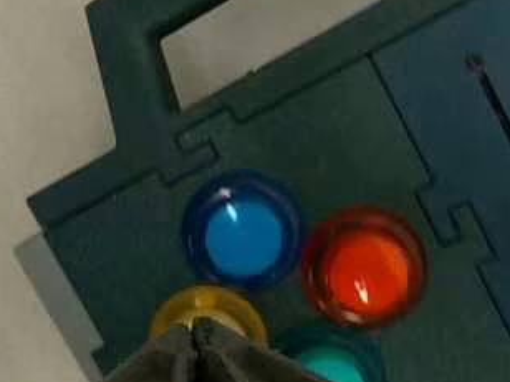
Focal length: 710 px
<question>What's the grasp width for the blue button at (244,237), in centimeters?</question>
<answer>3.2 cm</answer>
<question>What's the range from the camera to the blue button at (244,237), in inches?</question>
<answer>7.4 in</answer>
